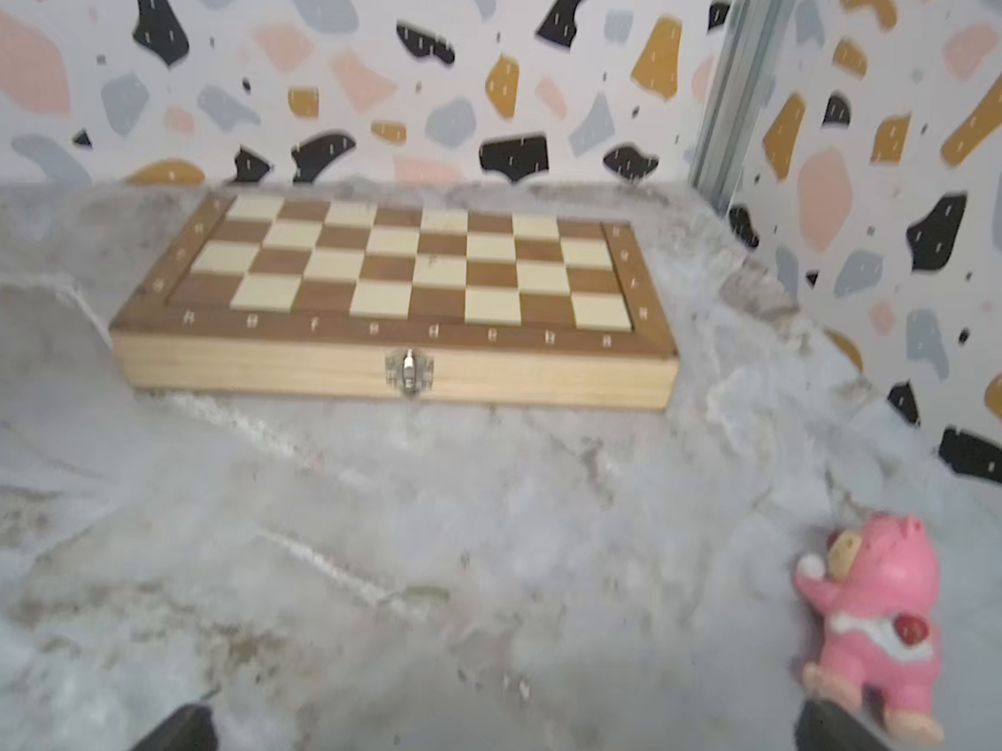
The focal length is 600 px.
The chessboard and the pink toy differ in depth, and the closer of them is the pink toy.
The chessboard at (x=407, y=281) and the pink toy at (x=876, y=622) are 22.3 cm apart.
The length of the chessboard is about 23.8 cm.
